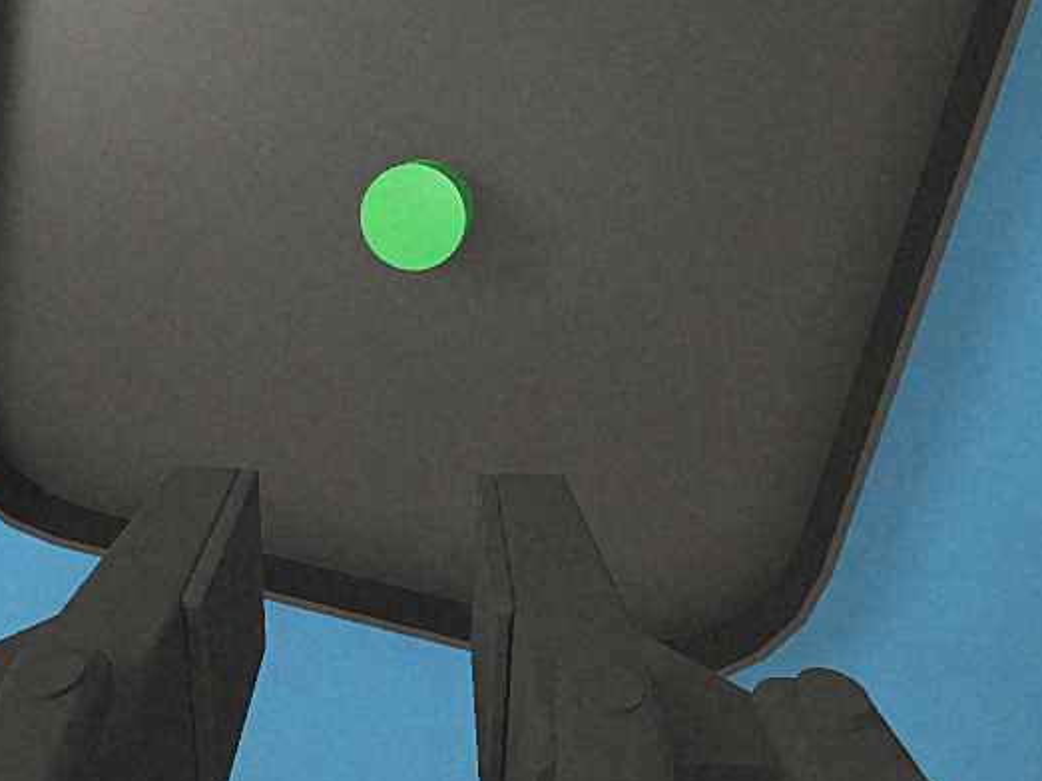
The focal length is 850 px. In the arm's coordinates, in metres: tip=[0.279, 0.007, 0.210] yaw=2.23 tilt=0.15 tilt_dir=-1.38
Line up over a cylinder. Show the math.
Cylinder: pixel (417, 214)
Spot straight below the gripper: (471, 305)
Gap right in the image ≈ -0.012 m
Gap up in the image ≈ 0.026 m
Image right, in the arm's axes = (cos(yaw), sin(yaw)) = (cos(2.23), sin(2.23)) = (-0.612, 0.790)
Image up, in the arm's axes = (-sin(yaw), cos(yaw)) = (-0.790, -0.612)
Move = gap right * image right + gap up * image up = -0.012 * (-0.612, 0.790) + 0.026 * (-0.790, -0.612) = (-0.013, -0.025) m
Goal = tip + move = (0.279, 0.007) + (-0.013, -0.025) = (0.266, -0.018) m
Distance to move = sqrt((-0.013)^2 + (-0.025)^2) = 0.028 m
Lined up before moving (within 0.02 m)? 0.028 >= 0.02, so no
